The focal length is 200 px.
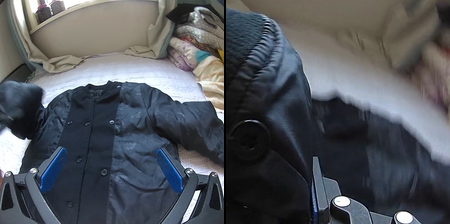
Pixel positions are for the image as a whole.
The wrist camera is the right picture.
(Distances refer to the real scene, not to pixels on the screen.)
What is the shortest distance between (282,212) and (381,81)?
2.226ft

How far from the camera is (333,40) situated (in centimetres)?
86.2

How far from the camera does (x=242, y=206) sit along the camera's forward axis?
0.066 metres

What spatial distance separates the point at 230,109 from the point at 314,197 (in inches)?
2.03

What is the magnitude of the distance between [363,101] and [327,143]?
0.226 metres

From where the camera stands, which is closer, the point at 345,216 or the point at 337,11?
the point at 345,216

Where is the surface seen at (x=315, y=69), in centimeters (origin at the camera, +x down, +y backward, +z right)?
(-12.6, -59.4, -6.5)

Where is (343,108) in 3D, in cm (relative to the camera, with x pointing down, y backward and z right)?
(-0.7, -44.6, 1.3)

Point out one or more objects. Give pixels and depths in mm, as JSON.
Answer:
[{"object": "round black button", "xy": [249, 140], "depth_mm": 53}]

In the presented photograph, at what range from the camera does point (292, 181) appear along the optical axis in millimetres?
66

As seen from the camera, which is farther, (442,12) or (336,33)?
(336,33)

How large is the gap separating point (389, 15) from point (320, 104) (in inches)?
27.10

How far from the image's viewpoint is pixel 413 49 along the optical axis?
795 millimetres

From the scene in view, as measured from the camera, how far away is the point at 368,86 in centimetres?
64.1

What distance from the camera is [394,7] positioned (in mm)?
860

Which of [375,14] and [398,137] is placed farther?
[375,14]

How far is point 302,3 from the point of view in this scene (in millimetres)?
800

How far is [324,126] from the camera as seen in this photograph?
0.401 m
